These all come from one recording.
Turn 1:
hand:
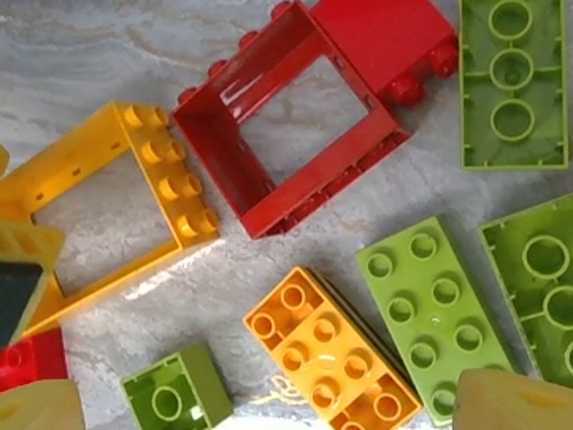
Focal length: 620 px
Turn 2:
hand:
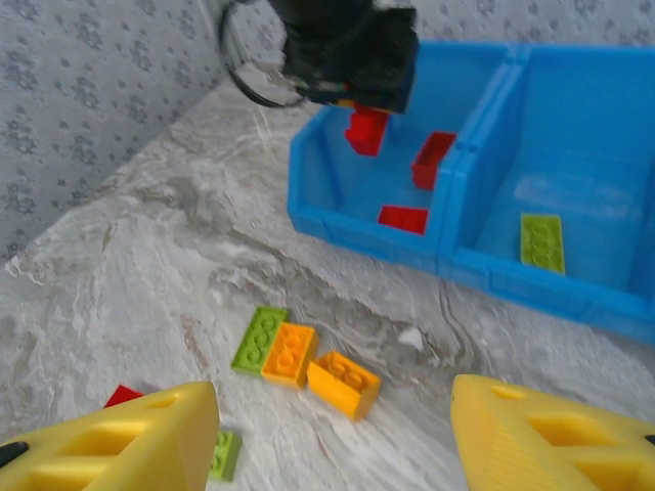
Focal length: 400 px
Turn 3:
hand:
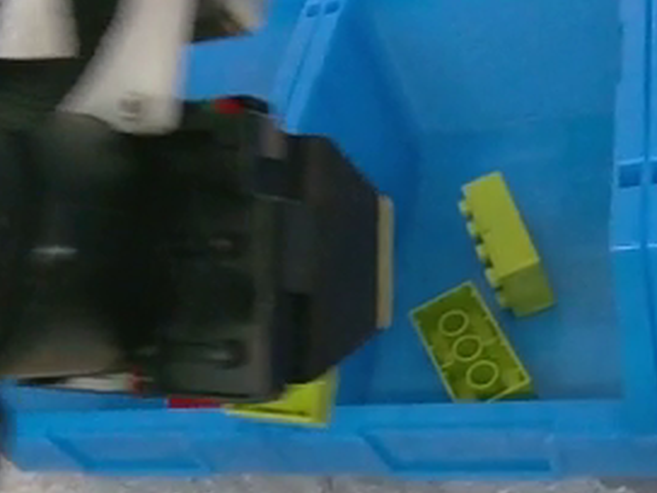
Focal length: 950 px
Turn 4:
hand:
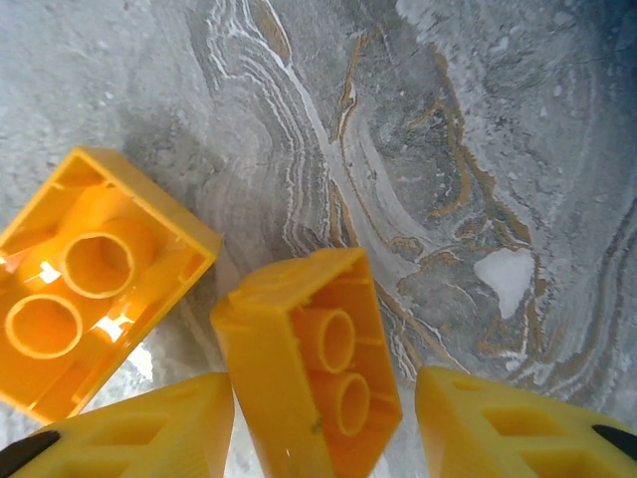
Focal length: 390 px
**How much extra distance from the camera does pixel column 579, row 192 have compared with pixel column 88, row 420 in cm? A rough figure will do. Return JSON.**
{"answer_cm": 5}

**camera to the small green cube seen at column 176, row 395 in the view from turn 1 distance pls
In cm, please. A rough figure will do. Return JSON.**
{"answer_cm": 24}

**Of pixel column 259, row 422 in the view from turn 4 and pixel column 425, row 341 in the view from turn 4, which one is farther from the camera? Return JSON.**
{"answer": "pixel column 425, row 341 in the view from turn 4"}

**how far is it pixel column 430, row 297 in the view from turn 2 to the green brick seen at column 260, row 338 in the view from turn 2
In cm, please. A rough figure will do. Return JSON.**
{"answer_cm": 16}

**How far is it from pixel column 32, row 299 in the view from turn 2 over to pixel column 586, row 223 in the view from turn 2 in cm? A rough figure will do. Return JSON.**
{"answer_cm": 61}

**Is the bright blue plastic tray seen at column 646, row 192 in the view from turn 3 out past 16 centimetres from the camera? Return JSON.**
{"answer": true}

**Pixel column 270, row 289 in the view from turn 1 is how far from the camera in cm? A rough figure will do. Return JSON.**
{"answer_cm": 25}

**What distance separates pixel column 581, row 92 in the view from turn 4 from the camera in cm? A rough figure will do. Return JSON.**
{"answer_cm": 11}

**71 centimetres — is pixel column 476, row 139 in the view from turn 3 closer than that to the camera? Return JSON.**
{"answer": true}

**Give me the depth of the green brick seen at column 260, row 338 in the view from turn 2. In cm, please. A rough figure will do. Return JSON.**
{"answer_cm": 36}

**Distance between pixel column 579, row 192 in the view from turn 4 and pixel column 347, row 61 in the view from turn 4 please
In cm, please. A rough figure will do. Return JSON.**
{"answer_cm": 8}

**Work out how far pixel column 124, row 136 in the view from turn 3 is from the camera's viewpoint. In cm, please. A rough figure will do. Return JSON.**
{"answer_cm": 20}

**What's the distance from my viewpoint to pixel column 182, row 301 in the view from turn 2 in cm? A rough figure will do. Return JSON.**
{"answer_cm": 42}

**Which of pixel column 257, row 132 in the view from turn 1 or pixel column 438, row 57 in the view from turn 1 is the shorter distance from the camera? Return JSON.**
{"answer": "pixel column 438, row 57 in the view from turn 1"}

